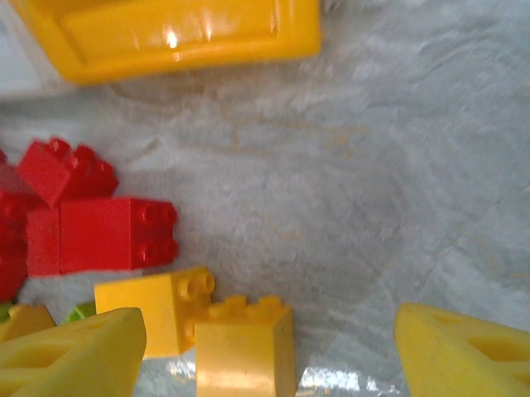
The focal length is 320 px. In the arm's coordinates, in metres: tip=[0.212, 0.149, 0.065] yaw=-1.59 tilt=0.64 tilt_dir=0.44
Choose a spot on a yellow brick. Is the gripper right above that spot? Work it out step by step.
Yellow brick: pixel (244, 342)
Spot straight below the gripper: (306, 292)
Gap right in the picture ~ -0.017 m
Gap up in the picture ~ -0.013 m
Picture right, in the arm's axes = (cos(yaw), sin(yaw)) = (cos(-1.59), sin(-1.59)) = (-0.019, -1.000)
Picture up, in the arm's axes = (-sin(yaw), cos(yaw)) = (1.000, -0.019)
Move = gap right * picture right + gap up * picture up = -0.017 * (-0.019, -1.000) + (-0.013) * (1.000, -0.019) = (-0.013, 0.017) m
New position = tip + move = (0.212, 0.149) + (-0.013, 0.017) = (0.199, 0.166) m
Distance to move = sqrt((-0.013)**2 + 0.017**2) = 0.021 m
Lined up (within 0.02 m)? 0.021 >= 0.02, so no
